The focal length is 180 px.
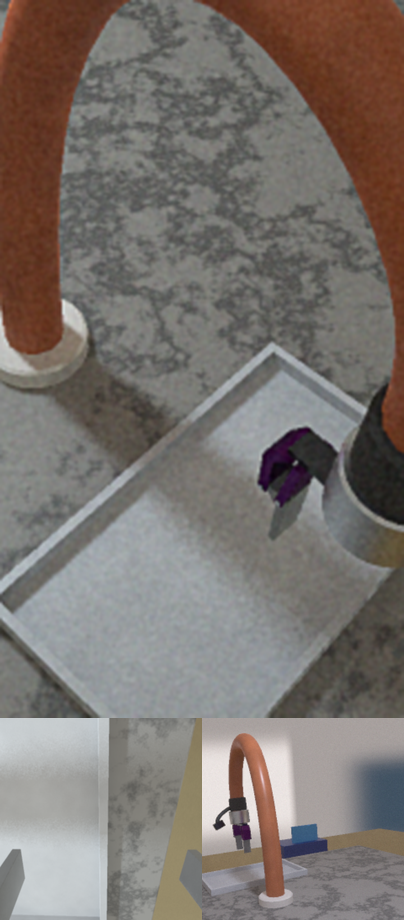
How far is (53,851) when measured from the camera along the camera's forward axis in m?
0.194

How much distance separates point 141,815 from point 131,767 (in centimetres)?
4.9

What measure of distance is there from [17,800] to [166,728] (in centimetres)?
14.6

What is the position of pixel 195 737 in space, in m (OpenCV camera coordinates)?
(0.461, -0.405, 0.968)

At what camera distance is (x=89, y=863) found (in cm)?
20.4

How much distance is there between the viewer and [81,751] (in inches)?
6.00

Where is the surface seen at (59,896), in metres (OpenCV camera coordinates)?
(-0.054, 0.101, 0.224)

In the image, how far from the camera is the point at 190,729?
15.7 cm

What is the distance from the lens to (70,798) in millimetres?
169

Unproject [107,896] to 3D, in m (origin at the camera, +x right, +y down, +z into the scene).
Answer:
(0.008, 0.099, 0.231)

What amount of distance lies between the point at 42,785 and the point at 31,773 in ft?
0.049

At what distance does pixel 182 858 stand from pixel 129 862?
120.1 cm

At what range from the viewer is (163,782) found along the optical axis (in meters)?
0.173

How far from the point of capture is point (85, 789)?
0.548 feet

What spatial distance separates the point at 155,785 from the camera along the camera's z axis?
6.84 inches

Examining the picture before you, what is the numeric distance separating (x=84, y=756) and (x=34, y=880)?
6.17 inches

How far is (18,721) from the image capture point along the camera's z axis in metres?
0.138

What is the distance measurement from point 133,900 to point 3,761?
22.0 centimetres
